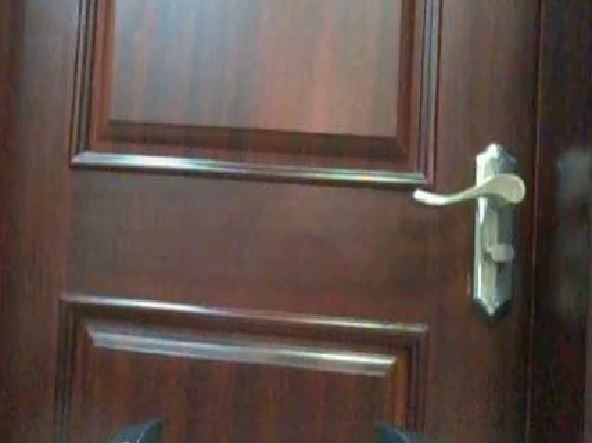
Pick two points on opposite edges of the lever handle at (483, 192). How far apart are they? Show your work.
Actual size ≈ 10.9 cm
Edges: (421, 203), (524, 186)
Apparent size = √((524 − 421)² + (203 − 186)²) = 104 px
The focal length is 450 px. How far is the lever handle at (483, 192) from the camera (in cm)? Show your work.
Distance from the camera = focal length × actual size / apparent size = 450 × 10.9 / 104 = 47.2 cm
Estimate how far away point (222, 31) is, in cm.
55.8
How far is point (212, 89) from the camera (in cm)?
55.6
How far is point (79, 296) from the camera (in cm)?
55.8
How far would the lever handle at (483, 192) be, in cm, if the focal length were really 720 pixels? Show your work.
Distance from the camera = focal length × actual size / apparent size = 720 × 10.9 / 104 = 75.5 cm
